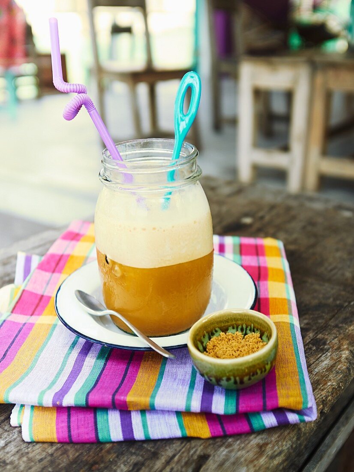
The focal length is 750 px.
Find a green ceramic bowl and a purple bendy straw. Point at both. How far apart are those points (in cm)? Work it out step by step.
Green ceramic bowl: at (240, 364), depth: about 52.0 cm
Purple bendy straw: at (79, 90), depth: about 54.0 cm
Gap in the image plane: about 22.6 cm
Depth gap = 54.0 - 52.0 = 2.0 cm
Straight-line distance = sqrt(gap in the image plane^2 + depth gap^2) = sqrt(22.6^2 + 2.0^2) = 22.7 cm
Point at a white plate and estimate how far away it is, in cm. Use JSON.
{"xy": [112, 336], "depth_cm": 57.8}
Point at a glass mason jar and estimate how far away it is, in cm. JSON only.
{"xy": [154, 237], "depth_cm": 56.9}
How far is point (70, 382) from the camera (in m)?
0.566
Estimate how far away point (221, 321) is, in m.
0.575
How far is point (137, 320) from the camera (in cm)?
60.6
